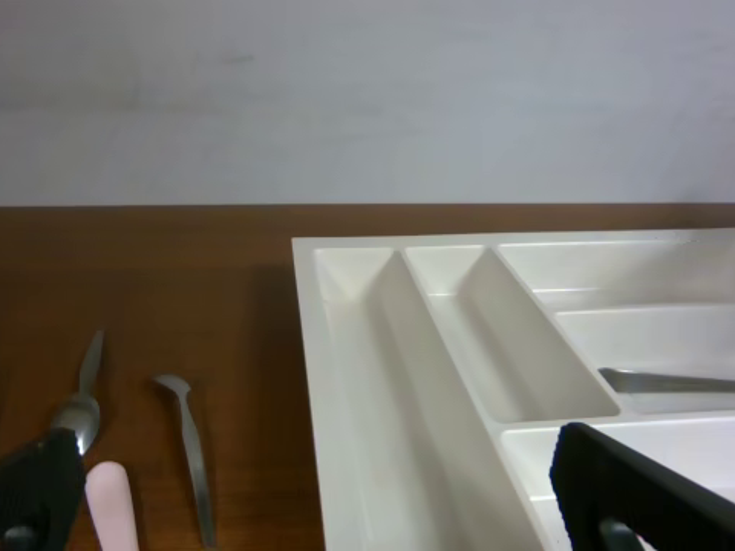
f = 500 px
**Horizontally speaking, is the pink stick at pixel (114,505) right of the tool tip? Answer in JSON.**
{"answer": false}

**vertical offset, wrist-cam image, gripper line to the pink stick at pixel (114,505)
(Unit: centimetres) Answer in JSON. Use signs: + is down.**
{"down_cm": 15.5}

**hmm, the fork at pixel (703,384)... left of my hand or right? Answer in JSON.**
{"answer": "right"}

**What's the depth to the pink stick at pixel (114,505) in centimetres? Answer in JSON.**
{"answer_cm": 26.5}

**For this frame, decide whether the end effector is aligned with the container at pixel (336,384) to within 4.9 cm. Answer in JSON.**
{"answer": false}

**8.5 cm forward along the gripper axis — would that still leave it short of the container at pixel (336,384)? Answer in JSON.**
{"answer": true}

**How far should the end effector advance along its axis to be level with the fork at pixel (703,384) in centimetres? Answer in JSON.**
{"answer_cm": 21.2}

